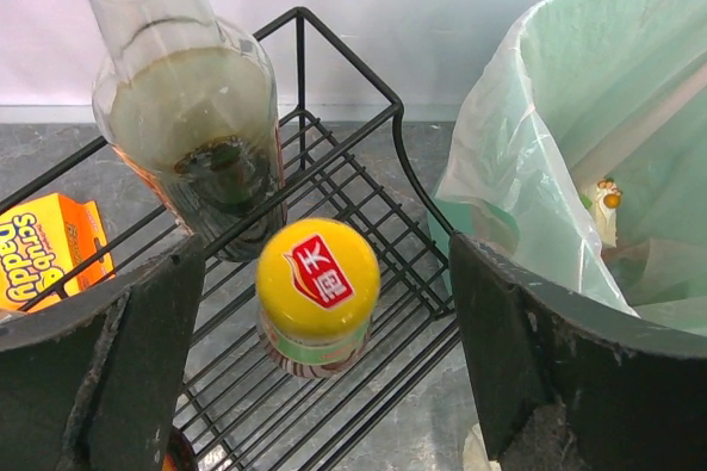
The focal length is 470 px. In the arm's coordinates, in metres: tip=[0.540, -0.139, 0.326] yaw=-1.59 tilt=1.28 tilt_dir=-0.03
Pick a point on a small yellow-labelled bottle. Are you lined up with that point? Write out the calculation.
Small yellow-labelled bottle: at (318, 276)
Where the gripper would land if lowered straight down: (325, 248)
Error right in the image ≈ -0.003 m
Error up in the image ≈ -0.014 m
Image right, in the arm's axes = (cos(yaw), sin(yaw)) = (cos(-1.59), sin(-1.59)) = (-0.019, -1.000)
Image up, in the arm's axes = (-sin(yaw), cos(yaw)) = (1.000, -0.019)
Move = error right × image right + error up × image up = -0.003 × (-0.019, -1.000) + (-0.014) × (1.000, -0.019) = (-0.014, 0.003) m
Goal = tip + move = (0.540, -0.139) + (-0.014, 0.003) = (0.526, -0.136) m
Length of the move = √((-0.014)² + 0.003²) = 0.014 m
Lined up (within 0.02 m)? 0.014 < 0.02, so yes
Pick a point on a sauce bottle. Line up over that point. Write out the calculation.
Sauce bottle: at (186, 99)
Where the gripper would land if lowered straight down: (325, 248)
Error right in the image ≈ -0.046 m
Error up in the image ≈ 0.045 m
Image right, in the arm's axes = (cos(yaw), sin(yaw)) = (cos(-1.59), sin(-1.59)) = (-0.019, -1.000)
Image up, in the arm's axes = (-sin(yaw), cos(yaw)) = (1.000, -0.019)
Move = error right × image right + error up × image up = -0.046 × (-0.019, -1.000) + 0.045 × (1.000, -0.019) = (0.046, 0.045) m
Goal = tip + move = (0.540, -0.139) + (0.046, 0.045) = (0.586, -0.094) m
Length of the move = √(0.046² + 0.045²) = 0.064 m
Lined up before the move (within 0.02 m)? 0.064 ≥ 0.02, so no
